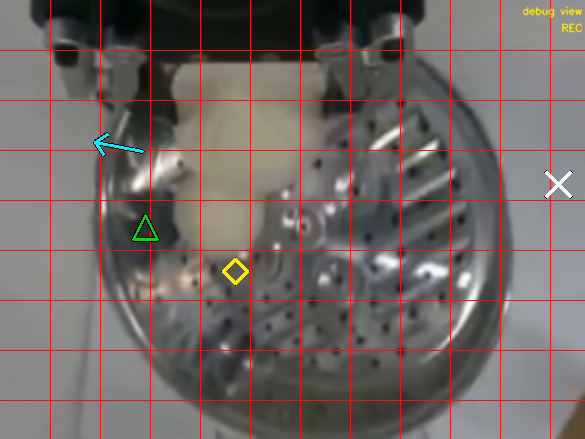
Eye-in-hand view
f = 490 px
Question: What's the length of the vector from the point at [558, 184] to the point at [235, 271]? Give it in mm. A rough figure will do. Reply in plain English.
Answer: Around 305 millimeters, point to point.

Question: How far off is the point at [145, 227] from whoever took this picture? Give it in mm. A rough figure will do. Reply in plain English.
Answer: 391 millimeters, roughly.

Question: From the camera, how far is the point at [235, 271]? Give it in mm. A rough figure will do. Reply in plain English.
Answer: Approximately 416 millimeters.

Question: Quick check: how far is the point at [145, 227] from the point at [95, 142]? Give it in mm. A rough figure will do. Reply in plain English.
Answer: That's roughly 238 millimeters.

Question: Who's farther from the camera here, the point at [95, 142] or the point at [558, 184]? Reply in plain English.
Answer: The point at [95, 142] is further away.

